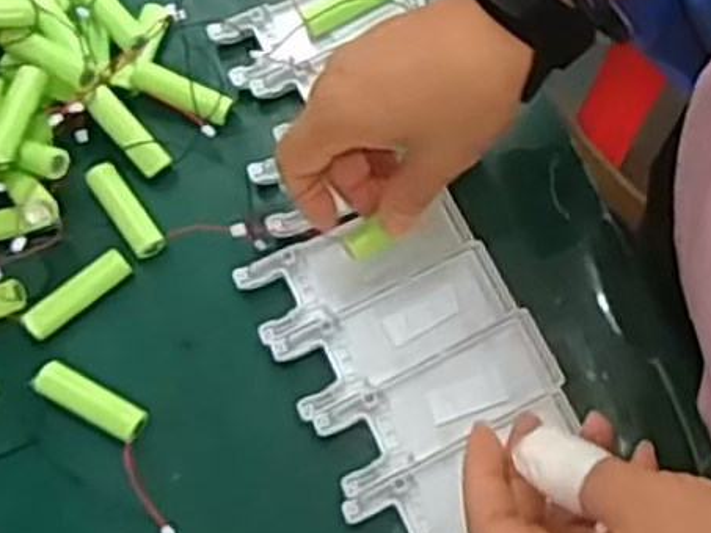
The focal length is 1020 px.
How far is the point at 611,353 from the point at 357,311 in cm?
11.9

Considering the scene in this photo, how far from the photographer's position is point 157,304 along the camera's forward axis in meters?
0.501

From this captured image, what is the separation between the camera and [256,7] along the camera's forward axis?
533 mm

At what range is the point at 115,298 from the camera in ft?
1.649

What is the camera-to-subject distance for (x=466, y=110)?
0.391 meters

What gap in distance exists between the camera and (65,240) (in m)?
0.504

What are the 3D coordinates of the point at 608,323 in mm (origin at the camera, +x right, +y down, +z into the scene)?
(120, 27, 472)

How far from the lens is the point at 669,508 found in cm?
30.8

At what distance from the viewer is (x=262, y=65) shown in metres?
0.524

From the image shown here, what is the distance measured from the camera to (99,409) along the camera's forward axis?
0.478 m

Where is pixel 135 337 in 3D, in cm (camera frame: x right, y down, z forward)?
(-9.6, 3.0, 49.8)

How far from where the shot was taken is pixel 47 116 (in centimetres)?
51.0

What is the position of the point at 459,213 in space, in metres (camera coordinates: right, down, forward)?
(0.050, -0.025, 0.482)
